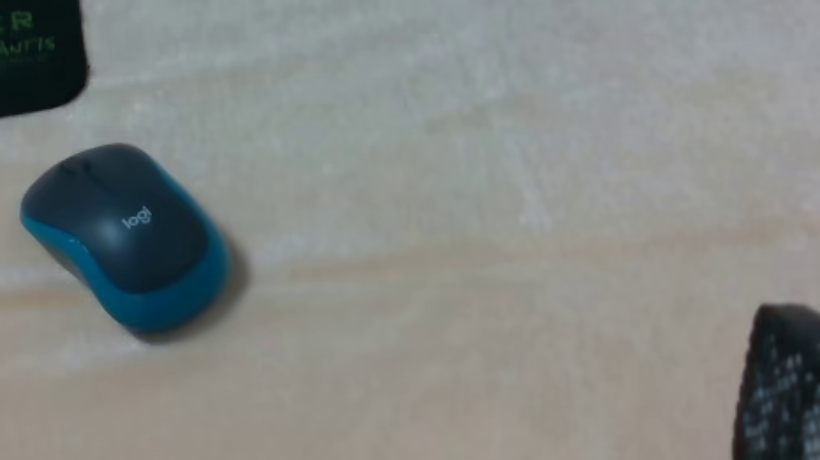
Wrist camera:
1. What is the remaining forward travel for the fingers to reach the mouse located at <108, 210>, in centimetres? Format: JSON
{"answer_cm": 26.1}
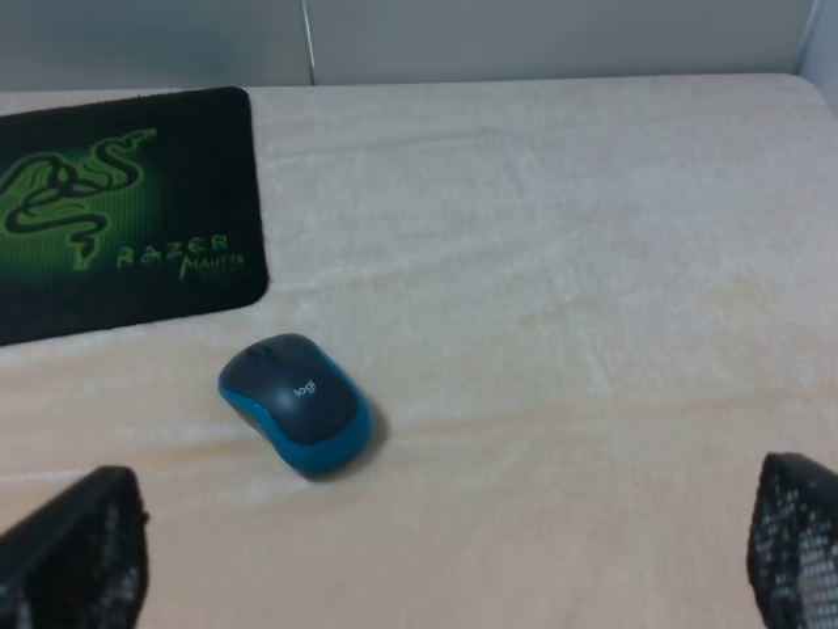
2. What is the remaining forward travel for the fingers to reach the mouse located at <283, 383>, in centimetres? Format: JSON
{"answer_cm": 26.1}
